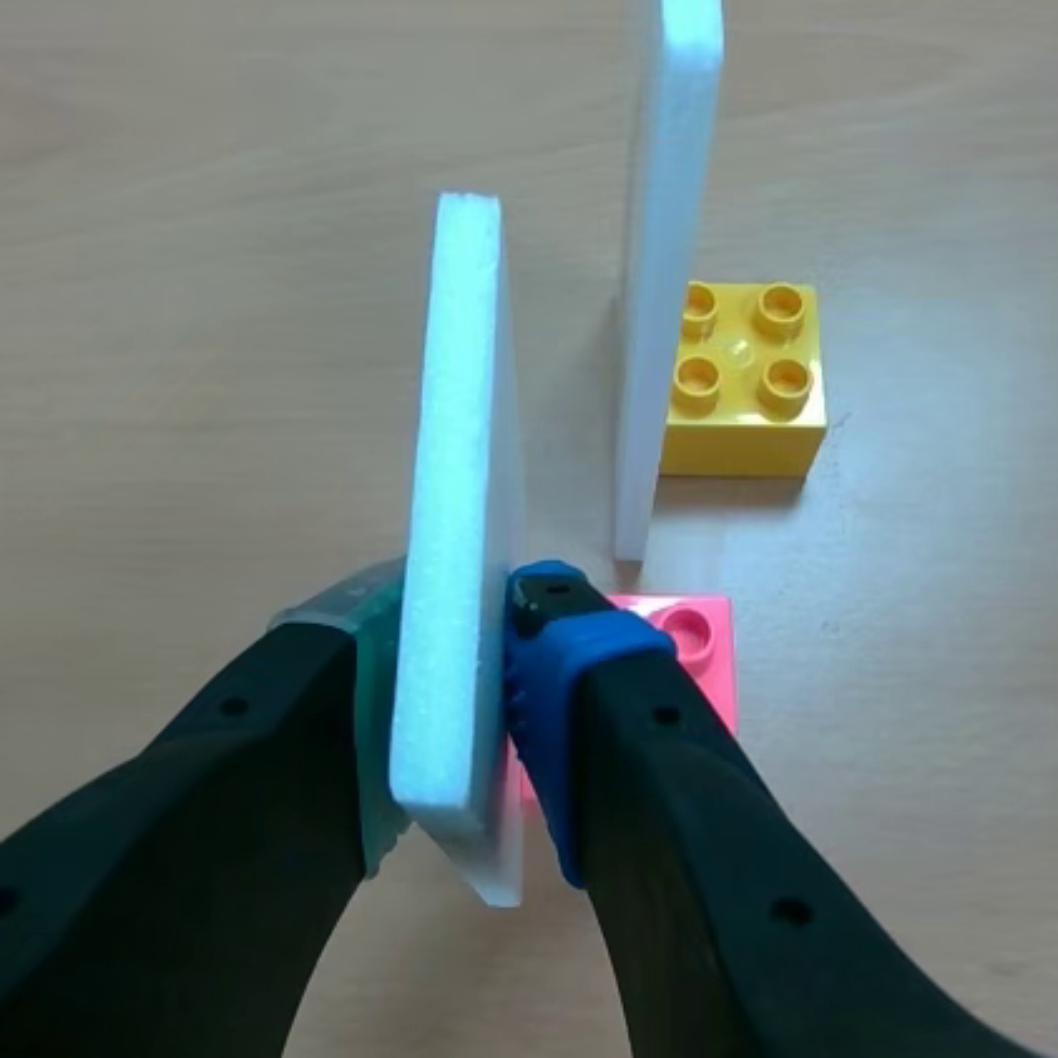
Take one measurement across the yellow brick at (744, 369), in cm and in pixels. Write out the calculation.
Real size ≈ 3.6 cm
Opposite edges: (741, 475), (747, 285)
Size in pixels = √((747 - 741)² + (475 - 285)²) = 190 px
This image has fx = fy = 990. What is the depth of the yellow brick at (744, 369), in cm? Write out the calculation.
Depth = focal length · real size / size in pixels = 990 · 3.6 / 190 = 18.8 cm
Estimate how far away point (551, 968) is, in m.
0.171
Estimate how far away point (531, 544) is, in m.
0.201
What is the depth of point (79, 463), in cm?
21.3
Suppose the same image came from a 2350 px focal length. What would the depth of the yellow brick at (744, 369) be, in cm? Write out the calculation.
Depth = focal length · real size / size in pixels = 2350 · 3.6 / 190 = 44.5 cm
